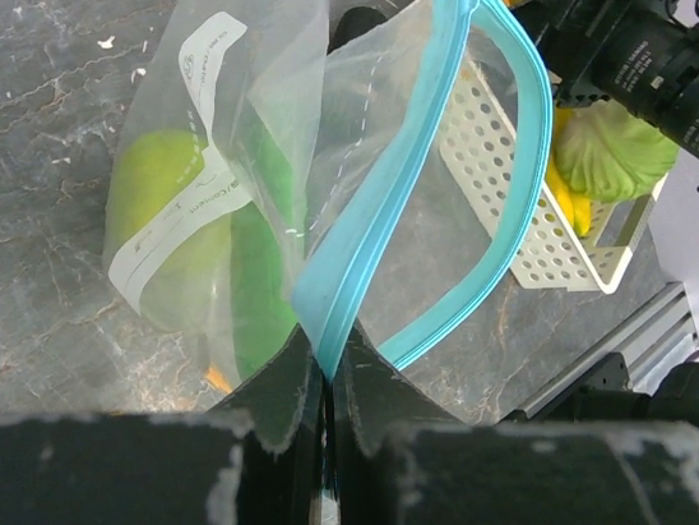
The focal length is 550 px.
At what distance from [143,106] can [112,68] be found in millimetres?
31

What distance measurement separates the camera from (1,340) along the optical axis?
268mm

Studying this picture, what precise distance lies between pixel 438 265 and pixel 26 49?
0.324 meters

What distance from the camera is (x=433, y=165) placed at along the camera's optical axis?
0.470 m

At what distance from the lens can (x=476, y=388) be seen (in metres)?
0.472

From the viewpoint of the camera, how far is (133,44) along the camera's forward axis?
0.323m

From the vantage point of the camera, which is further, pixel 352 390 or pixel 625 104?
pixel 625 104

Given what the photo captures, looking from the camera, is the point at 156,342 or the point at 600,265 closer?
the point at 156,342

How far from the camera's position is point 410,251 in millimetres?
444

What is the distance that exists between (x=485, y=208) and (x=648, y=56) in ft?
0.583

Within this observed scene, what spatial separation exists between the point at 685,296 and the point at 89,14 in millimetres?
762

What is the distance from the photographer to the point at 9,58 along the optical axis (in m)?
0.282

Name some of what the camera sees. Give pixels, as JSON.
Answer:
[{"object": "yellow-green fruit", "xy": [158, 194]}]

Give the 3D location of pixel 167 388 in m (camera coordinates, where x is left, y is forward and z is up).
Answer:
(0.104, 0.315, -0.072)

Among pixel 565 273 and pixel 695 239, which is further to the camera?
pixel 695 239

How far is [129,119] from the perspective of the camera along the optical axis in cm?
31.4

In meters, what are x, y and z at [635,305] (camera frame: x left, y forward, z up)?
(-0.343, 0.669, -0.052)

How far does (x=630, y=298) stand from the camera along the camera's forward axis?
66.1 centimetres
